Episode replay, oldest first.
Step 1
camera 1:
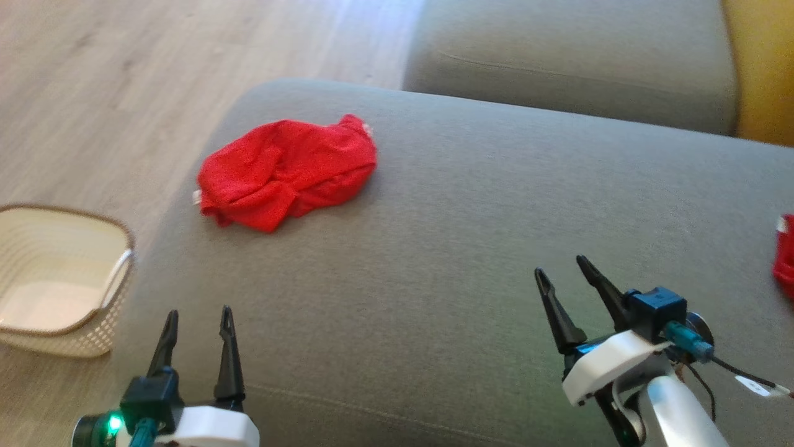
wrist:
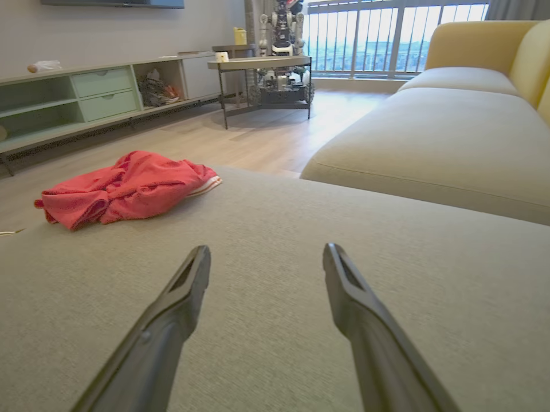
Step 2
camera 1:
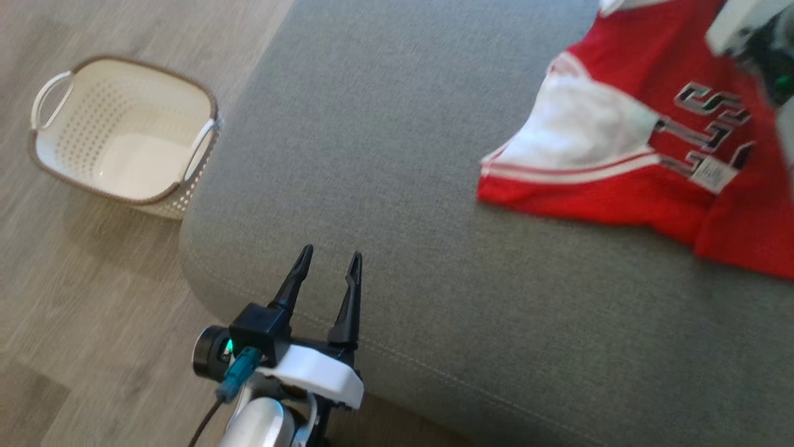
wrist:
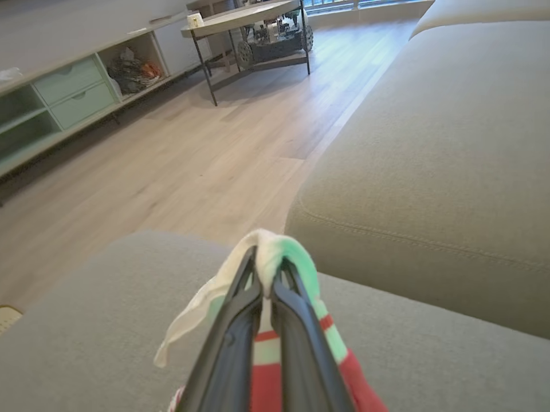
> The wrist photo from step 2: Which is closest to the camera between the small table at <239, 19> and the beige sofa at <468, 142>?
the beige sofa
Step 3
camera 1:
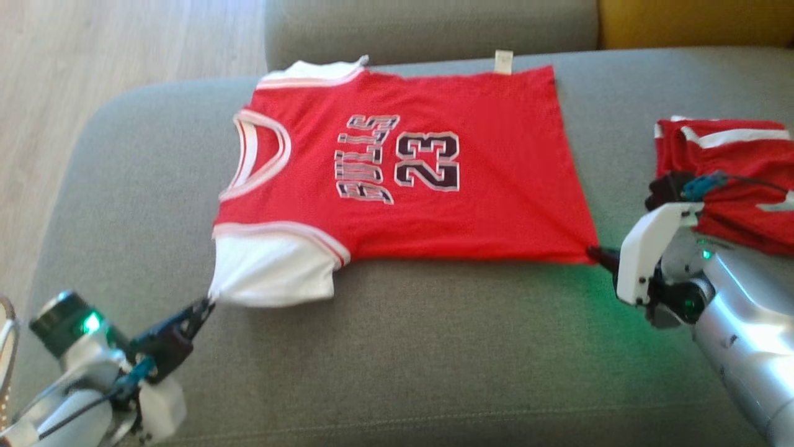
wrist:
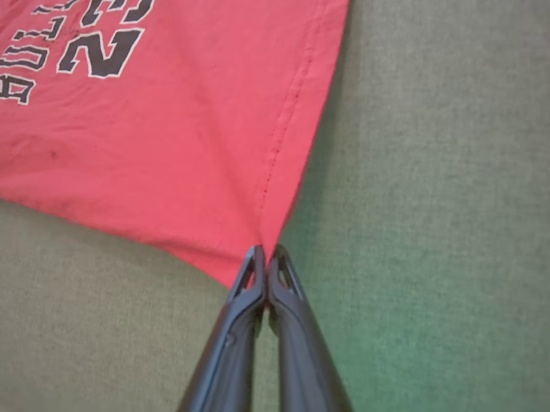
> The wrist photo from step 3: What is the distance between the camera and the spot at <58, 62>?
27 cm
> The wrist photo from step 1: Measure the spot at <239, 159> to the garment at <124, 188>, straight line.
133 cm
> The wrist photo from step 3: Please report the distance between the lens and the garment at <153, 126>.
21 cm
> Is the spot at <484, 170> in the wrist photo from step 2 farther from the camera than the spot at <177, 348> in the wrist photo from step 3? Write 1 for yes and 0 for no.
1
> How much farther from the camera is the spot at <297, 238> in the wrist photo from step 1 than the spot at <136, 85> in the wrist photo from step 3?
8 cm
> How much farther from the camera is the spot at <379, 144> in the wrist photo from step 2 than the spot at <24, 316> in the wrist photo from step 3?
28 cm
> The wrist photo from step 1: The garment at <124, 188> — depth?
37 cm
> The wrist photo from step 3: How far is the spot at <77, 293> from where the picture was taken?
20 cm
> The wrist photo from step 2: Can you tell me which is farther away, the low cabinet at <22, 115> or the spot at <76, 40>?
the spot at <76, 40>
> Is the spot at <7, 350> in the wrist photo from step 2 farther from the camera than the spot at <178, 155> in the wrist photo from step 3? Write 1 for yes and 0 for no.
1
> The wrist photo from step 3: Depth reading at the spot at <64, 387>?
19 cm
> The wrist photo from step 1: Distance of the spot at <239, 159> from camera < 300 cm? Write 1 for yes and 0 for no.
1
